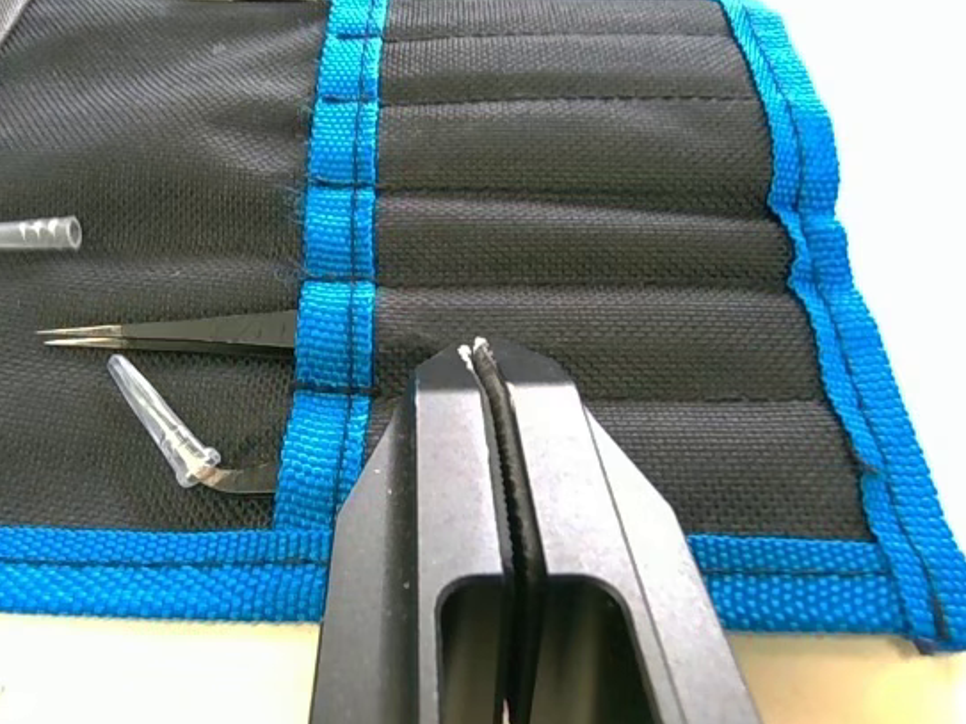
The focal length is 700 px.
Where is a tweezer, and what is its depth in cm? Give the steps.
Location: (267, 335)
Opposite edges: (38, 333), (294, 333)
Apparent size = 294 - 38 = 256 px
Physical size ~ 4.2 cm
Distance from the camera = focal length * physical size / apparent size = 700 * 4.2 / 256 = 11.5 cm
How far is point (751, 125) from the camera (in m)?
0.124
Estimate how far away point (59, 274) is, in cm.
11.7
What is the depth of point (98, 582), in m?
0.094
